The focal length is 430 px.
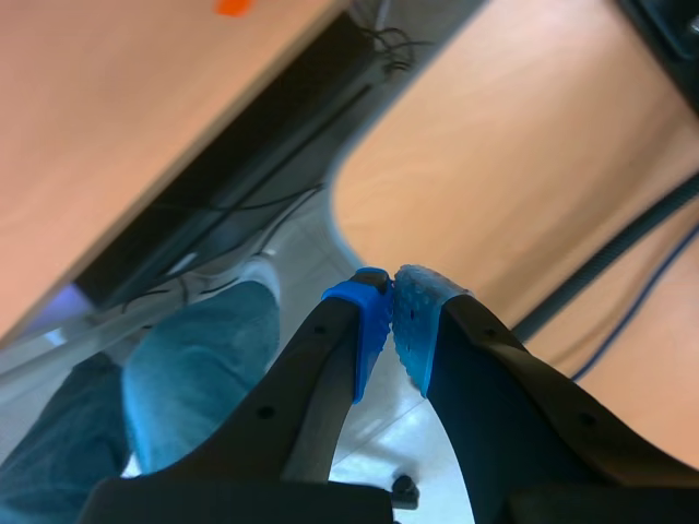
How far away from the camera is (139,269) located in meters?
0.53

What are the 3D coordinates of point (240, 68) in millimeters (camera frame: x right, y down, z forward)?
(-81, -147, 309)

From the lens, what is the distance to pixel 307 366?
3.15 inches

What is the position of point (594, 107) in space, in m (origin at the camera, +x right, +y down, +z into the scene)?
(0.162, -0.109, 0.285)

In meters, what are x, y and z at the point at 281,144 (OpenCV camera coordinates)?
(-0.082, -0.143, 0.486)

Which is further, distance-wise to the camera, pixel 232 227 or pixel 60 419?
pixel 60 419

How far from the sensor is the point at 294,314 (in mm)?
1072

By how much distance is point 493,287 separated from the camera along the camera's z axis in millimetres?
315

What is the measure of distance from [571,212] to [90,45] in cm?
37.1

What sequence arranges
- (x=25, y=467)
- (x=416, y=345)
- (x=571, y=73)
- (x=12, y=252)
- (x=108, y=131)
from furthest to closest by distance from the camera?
1. (x=25, y=467)
2. (x=12, y=252)
3. (x=108, y=131)
4. (x=571, y=73)
5. (x=416, y=345)

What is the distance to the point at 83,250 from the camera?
0.35 meters

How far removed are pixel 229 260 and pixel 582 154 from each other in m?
0.89

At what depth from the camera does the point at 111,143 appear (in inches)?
12.99

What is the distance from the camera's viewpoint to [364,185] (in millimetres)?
307

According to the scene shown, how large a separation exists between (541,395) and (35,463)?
89.8 centimetres

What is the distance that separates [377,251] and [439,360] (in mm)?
214

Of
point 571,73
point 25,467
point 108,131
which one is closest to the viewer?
point 571,73

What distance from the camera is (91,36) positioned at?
314mm

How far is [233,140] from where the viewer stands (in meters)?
0.46

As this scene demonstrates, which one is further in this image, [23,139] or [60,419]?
[60,419]

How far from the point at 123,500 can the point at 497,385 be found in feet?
0.20

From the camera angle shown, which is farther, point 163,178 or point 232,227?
point 232,227

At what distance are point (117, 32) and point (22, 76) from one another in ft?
0.28
